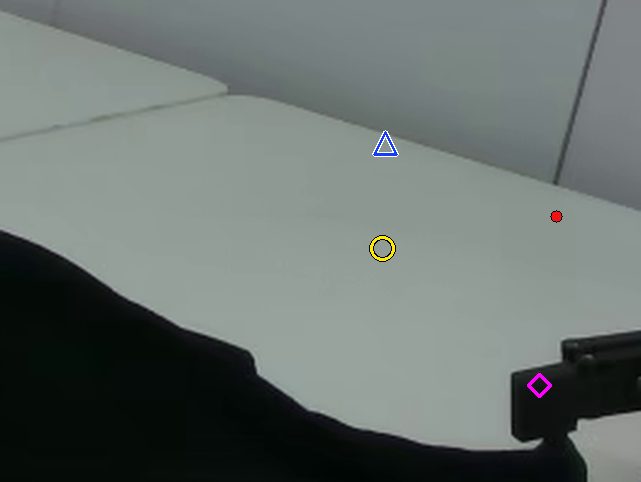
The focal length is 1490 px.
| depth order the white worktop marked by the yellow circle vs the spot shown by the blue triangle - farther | spot shown by the blue triangle |
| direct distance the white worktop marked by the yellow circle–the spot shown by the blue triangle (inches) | 9.0 |
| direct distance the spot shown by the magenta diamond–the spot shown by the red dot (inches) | 15.7 |
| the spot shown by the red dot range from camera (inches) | 32.6 |
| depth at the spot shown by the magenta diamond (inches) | 17.3 |
